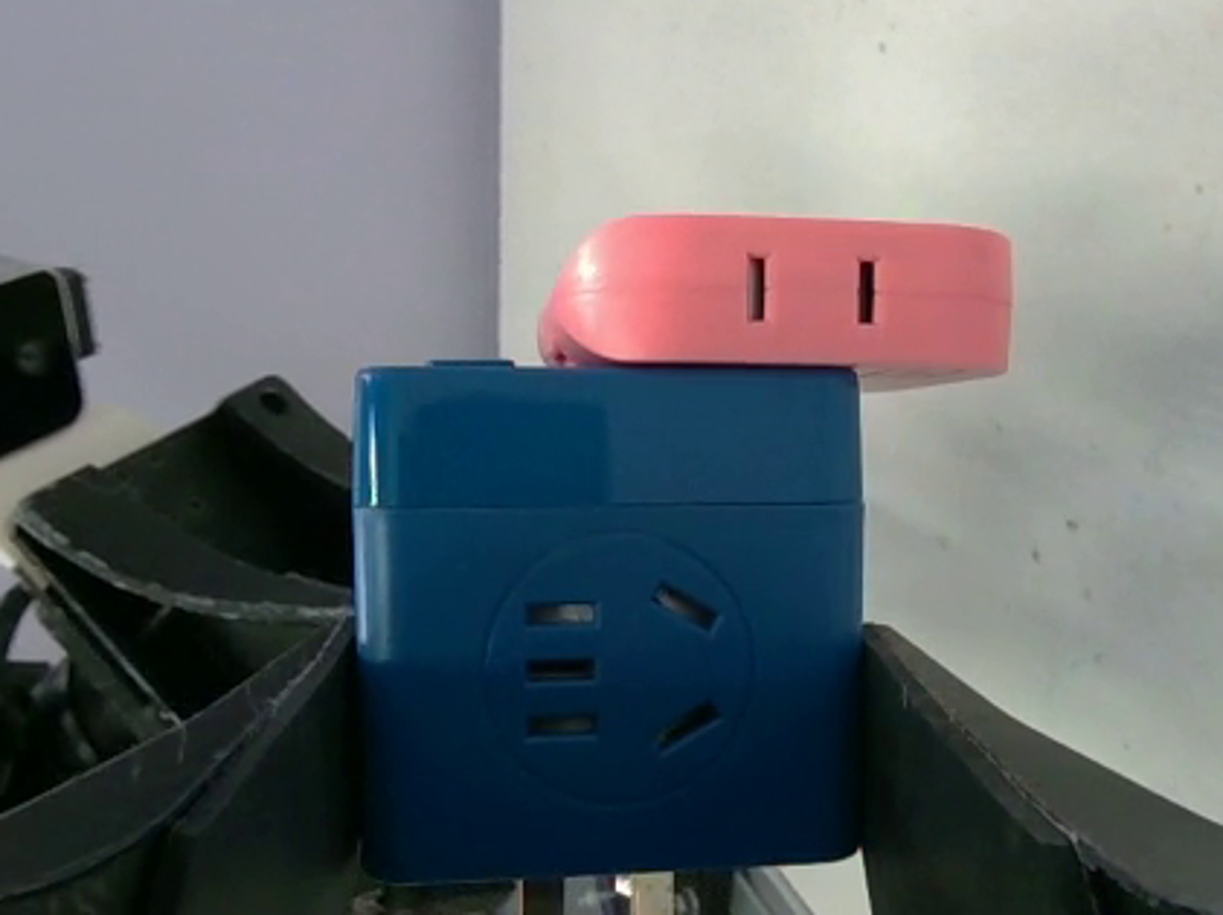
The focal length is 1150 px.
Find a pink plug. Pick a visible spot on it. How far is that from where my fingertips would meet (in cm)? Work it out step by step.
Where the fingertips would meet: pixel (613, 652), depth ≈ 14.9 cm
Pink plug: pixel (791, 300), depth ≈ 12.5 cm
Ahead = object depth − fingertip depth = 12.5 − 14.9 = -2.4 cm
Right of the fingertips ≈ 2.0 cm
Down from the fingertips ≈ -4.1 cm
Distance = √(ahead² + right² + down²) = √((-2.4)² + 2.0² + (-4.1)²) = 5.2 cm
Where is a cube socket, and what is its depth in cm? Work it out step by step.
Location: (605, 643)
Edges: (358, 625), (861, 625)
Size in the image = 861 − 358 = 503 px
Physical size ≈ 5.7 cm
Depth = focal length × physical size ÷ size in the image = 1150 × 5.7 ÷ 503 = 13.0 cm
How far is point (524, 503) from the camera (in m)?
0.12
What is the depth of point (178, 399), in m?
0.68
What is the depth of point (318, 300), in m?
0.69
